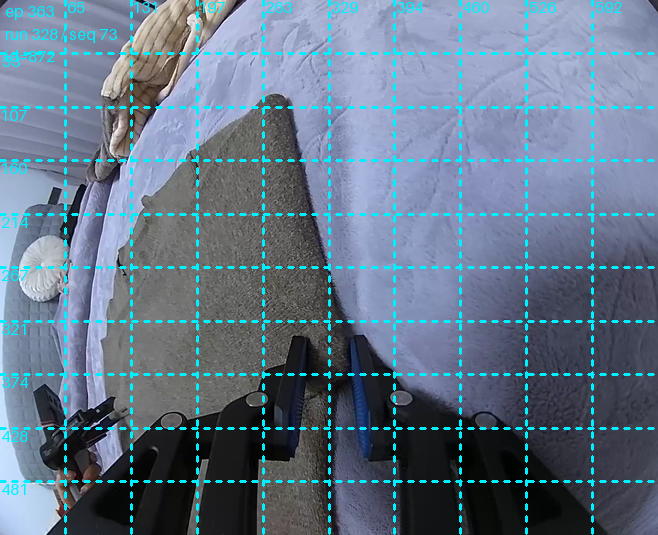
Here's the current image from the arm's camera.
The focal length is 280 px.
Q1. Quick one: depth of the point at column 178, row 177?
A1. About 8.1in.

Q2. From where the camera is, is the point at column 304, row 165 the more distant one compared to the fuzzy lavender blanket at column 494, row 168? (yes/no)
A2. Yes.

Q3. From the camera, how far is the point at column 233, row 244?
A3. About 5.5in.

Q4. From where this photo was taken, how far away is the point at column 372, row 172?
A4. About 3.7in.

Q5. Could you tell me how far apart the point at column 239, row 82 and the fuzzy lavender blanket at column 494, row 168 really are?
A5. About 7.8in.

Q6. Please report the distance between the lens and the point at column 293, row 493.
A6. About 3.7in.

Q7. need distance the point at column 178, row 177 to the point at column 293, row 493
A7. About 9.3in.

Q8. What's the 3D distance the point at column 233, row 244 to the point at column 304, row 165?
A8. About 2.1in.

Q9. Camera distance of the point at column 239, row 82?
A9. About 6.9in.

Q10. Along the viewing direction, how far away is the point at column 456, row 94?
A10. About 2.8in.

